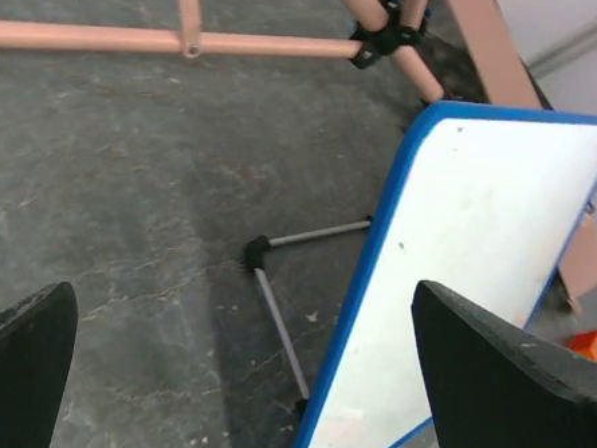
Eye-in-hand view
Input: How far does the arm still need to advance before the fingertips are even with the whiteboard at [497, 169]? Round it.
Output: Approx. 11 cm
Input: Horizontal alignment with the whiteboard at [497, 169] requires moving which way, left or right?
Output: Right
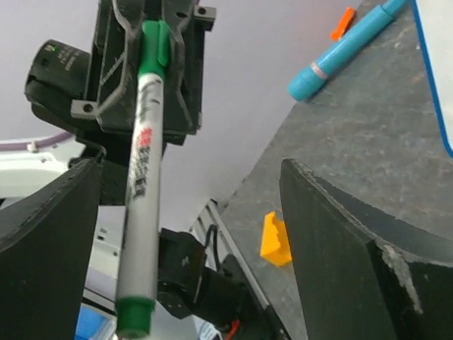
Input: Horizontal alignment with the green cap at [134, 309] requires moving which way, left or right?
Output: Left
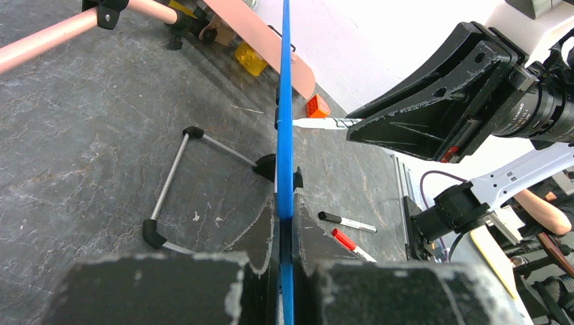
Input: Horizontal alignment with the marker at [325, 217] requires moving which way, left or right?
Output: Right
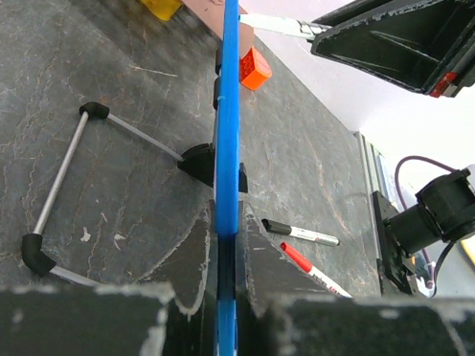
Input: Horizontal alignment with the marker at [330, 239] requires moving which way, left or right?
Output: Right
